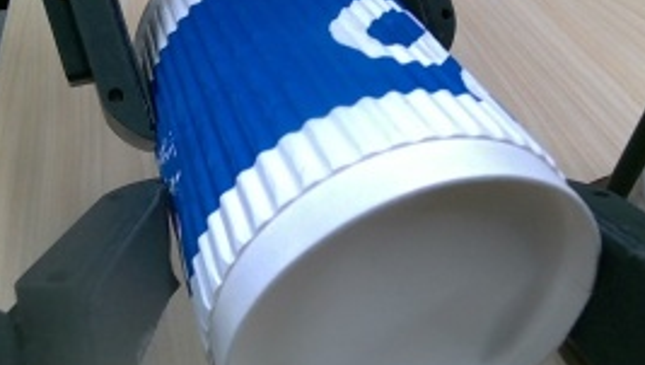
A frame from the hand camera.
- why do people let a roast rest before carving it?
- resting lets the juices settle back into the meat so it stays moist when you slice it.
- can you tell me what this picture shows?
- a blue and white ridged paper cup sits between dark gripper fingers, with a light wood-look surface behind it.
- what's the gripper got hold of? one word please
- cup
- Give me the range from the camera to the cup near (303, 95). Roughly is fine.
- 70 mm.
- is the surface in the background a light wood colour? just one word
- yes
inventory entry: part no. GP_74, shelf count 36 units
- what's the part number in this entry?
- the part number is GP_74.
